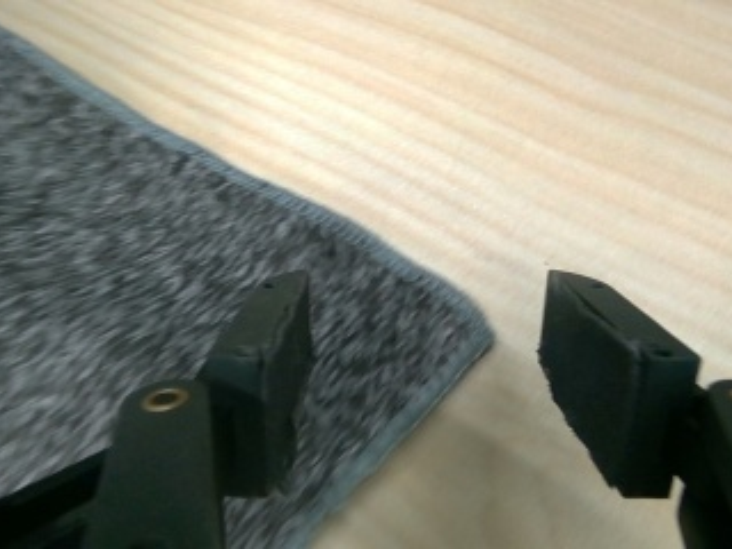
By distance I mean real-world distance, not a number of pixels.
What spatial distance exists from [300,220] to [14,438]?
8.7 cm

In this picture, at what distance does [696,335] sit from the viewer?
0.120 m

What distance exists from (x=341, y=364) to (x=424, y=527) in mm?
41

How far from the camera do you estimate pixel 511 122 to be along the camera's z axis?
0.470 feet

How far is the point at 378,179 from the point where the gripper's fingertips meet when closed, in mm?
45

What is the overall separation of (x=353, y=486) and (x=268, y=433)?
0.053 m

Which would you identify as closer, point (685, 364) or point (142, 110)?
point (685, 364)

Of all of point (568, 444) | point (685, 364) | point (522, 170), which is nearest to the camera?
point (685, 364)

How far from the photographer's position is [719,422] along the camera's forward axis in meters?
0.059

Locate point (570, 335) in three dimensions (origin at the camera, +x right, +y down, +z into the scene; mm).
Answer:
(35, 10, 85)

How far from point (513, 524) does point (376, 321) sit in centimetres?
5.6

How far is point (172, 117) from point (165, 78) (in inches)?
0.59

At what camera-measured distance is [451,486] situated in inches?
4.48

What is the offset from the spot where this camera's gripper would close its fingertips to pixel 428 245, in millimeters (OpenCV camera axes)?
(4, -14, 21)

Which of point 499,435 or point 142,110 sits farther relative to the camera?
point 142,110

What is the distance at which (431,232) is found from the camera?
0.134m

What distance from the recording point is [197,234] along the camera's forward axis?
0.448 feet

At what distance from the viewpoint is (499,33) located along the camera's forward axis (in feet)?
0.505

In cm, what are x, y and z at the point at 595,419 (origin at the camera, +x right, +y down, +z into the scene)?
(3.6, 2.3, 7.7)

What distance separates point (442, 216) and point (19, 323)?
113 millimetres

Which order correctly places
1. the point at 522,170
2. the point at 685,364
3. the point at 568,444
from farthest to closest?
the point at 522,170 → the point at 568,444 → the point at 685,364

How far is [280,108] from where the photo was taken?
150 mm

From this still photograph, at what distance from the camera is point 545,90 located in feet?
0.478

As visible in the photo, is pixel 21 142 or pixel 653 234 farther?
pixel 21 142

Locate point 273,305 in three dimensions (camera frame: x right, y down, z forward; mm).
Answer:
(-16, 5, 84)

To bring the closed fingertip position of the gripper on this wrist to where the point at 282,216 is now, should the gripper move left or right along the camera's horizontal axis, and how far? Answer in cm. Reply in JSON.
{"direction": "left", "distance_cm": 3.6}

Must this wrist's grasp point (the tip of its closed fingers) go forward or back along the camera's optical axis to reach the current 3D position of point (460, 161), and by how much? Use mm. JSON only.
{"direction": "forward", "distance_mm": 28}
